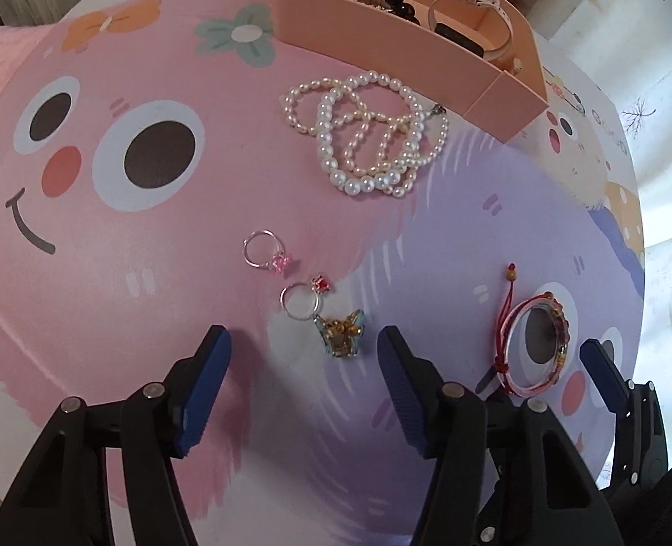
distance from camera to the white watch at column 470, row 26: 19 centimeters.
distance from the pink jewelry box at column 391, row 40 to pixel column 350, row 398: 19 centimeters.
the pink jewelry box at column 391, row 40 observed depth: 13 centimeters.
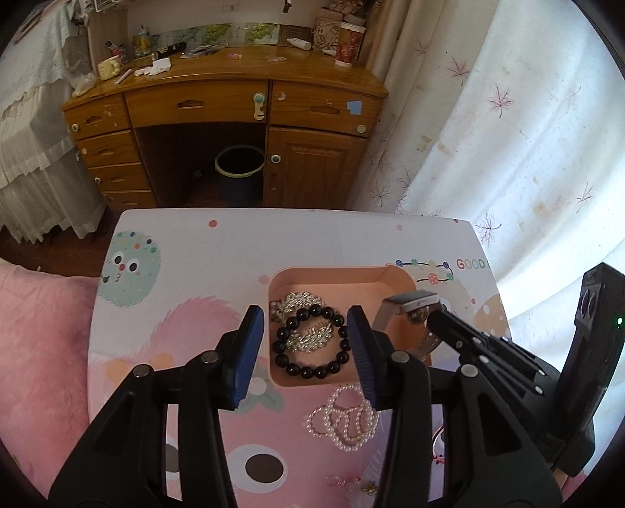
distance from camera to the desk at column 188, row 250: 30 centimeters.
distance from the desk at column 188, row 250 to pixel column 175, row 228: 5 centimeters.
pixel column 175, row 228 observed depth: 32 centimeters.
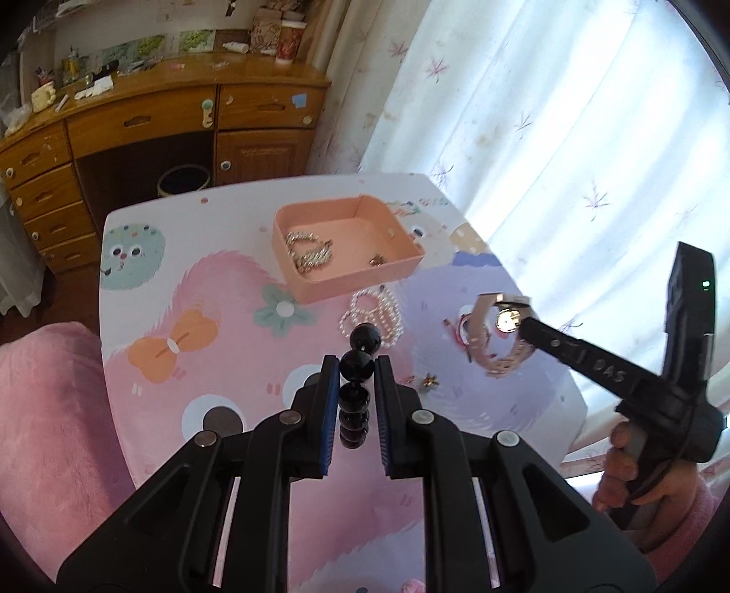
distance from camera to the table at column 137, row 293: 26 centimeters.
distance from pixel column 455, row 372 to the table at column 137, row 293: 42 centimeters.
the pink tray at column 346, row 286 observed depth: 35 centimeters.
